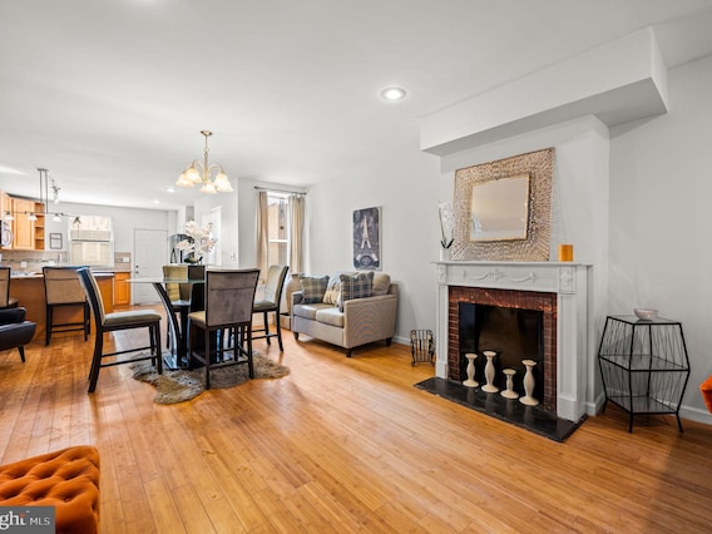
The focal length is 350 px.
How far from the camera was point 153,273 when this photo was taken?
9.38 m

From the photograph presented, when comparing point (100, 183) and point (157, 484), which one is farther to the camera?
point (100, 183)

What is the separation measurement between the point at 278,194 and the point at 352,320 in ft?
11.1

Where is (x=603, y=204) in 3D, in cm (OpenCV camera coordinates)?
(190, -47, 259)

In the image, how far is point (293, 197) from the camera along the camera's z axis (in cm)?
642

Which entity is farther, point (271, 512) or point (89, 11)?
point (89, 11)

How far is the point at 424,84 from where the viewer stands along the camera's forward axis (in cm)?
275

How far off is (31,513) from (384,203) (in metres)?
4.34

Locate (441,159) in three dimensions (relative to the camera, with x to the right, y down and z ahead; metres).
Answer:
(0.87, -1.07, 3.45)

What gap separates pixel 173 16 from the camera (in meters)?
2.03

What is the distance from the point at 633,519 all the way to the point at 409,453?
1.07m

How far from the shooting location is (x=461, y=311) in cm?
320

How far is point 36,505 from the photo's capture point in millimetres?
1086

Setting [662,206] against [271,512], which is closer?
[271,512]

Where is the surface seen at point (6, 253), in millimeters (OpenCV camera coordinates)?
(-7039, -266, 7365)

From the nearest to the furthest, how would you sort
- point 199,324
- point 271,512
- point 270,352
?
point 271,512 < point 199,324 < point 270,352

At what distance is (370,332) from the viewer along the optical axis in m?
4.25

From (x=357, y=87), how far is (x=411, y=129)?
1.09m

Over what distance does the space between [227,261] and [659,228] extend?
585 cm

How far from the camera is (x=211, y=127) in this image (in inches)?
145

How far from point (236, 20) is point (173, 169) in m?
3.93

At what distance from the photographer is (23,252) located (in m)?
7.67

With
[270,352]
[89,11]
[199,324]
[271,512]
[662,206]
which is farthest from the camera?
[270,352]
